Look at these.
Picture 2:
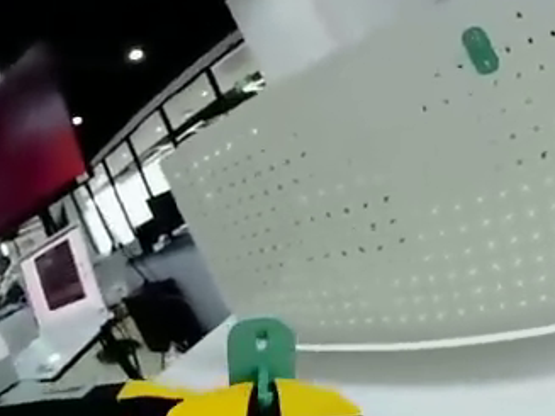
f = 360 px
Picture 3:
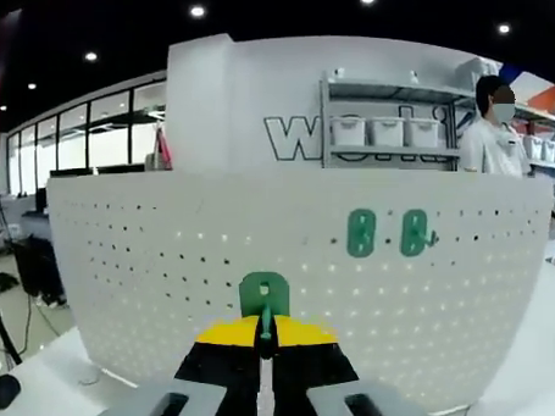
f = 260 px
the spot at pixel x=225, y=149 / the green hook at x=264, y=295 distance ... 2471 millimetres
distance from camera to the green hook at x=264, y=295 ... 127 millimetres
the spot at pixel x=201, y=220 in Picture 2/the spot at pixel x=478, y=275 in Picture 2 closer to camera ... the spot at pixel x=478, y=275 in Picture 2
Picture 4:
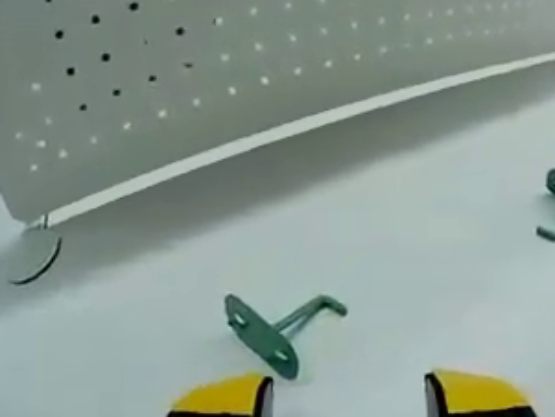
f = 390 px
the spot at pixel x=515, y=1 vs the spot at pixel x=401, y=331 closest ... the spot at pixel x=401, y=331
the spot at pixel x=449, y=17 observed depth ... 295 millimetres
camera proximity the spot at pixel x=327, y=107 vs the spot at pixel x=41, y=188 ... the spot at pixel x=41, y=188
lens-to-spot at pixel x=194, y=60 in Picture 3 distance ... 2324 millimetres
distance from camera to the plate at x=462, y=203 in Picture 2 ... 335 millimetres
